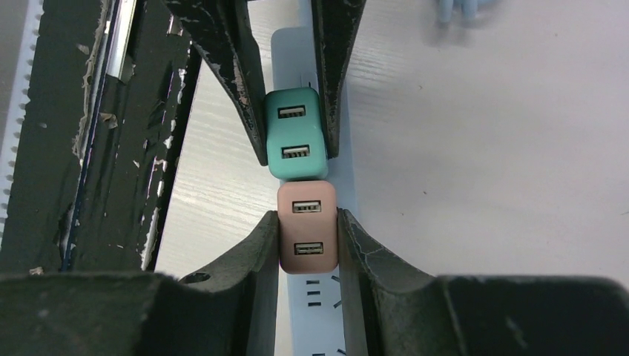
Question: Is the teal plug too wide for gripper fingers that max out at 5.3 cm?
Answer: No.

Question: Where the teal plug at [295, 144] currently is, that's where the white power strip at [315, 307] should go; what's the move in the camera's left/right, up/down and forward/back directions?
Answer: Left: 0.9 cm, then up: 9.4 cm, then back: 5.4 cm.

